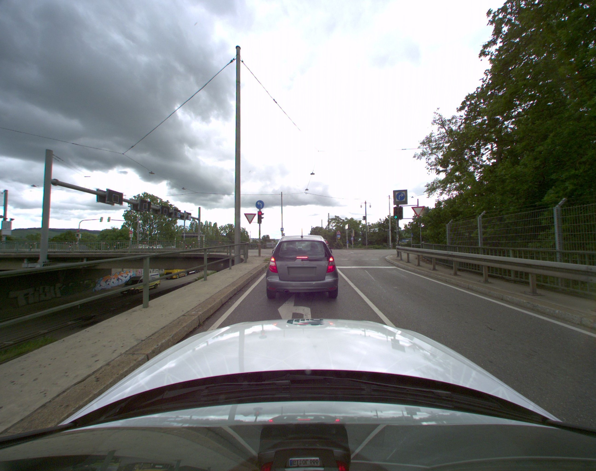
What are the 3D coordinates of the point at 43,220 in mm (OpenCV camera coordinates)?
(-19224, -976, 16558)

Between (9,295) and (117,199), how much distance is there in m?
18.3

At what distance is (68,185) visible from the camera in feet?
59.8

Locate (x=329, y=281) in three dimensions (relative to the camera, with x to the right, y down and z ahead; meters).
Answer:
(0.62, 1.08, 5.12)

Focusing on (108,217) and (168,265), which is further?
(108,217)

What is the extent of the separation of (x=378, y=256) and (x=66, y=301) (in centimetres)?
4061

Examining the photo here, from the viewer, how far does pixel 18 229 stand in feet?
130

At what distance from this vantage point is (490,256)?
20.5 ft

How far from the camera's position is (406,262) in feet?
38.7

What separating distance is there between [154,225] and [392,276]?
85039 millimetres

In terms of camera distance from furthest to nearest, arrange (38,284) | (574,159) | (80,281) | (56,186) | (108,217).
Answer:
(108,217) → (80,281) → (38,284) → (56,186) → (574,159)

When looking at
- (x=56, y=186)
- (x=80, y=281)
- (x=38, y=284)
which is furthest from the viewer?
(x=80, y=281)

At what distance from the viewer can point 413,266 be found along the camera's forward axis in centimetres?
1031

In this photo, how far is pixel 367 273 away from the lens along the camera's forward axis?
9.16 m

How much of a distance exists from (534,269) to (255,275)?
7.81 m

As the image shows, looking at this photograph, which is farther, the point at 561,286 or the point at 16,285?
the point at 16,285

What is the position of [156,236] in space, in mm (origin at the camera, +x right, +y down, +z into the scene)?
(-47553, 771, 72548)

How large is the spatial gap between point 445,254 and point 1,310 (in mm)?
42941

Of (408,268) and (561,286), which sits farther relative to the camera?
(408,268)

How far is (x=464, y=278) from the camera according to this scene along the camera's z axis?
716 cm

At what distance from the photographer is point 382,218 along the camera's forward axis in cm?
5063

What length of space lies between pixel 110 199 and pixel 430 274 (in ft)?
90.8

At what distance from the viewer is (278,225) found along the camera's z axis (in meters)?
43.8
